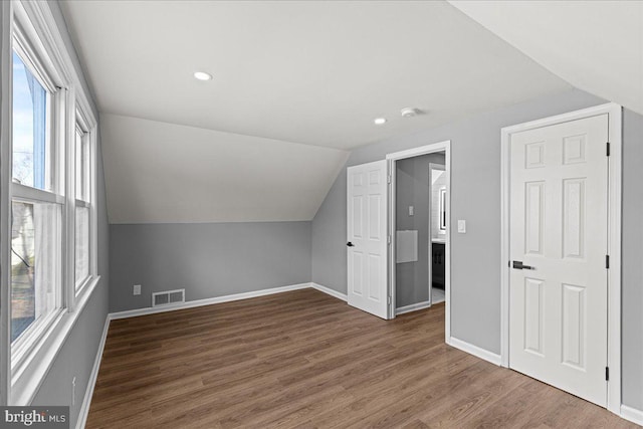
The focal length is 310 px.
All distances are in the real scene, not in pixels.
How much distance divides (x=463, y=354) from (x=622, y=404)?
116 centimetres

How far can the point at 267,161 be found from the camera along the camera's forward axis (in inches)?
171

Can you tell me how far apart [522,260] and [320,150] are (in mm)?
2885

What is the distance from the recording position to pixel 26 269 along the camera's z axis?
1.35m

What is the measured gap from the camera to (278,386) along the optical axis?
8.24 ft

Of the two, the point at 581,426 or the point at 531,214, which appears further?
the point at 531,214

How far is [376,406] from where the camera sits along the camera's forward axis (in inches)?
88.4

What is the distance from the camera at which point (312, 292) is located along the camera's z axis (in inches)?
211

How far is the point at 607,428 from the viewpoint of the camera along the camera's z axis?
202 centimetres

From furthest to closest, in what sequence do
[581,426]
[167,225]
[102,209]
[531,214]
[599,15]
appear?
[167,225], [102,209], [531,214], [581,426], [599,15]

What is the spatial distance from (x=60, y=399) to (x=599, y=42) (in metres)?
2.69

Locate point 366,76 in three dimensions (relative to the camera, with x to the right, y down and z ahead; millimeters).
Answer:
(324, -996, 2230)

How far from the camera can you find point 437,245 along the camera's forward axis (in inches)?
222

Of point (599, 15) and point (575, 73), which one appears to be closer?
point (599, 15)

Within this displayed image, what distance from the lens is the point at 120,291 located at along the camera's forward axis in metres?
4.07

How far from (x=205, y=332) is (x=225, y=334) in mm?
262

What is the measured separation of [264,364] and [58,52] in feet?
8.81

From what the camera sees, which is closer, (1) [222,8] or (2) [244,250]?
(1) [222,8]

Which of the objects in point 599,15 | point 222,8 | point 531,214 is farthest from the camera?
point 531,214

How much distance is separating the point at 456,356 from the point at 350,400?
1.33 metres

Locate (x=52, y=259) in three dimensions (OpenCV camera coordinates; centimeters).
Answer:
(-149, 25, 171)

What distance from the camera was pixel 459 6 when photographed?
1061 mm

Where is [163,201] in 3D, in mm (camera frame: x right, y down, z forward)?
(-2156, -178, 4199)
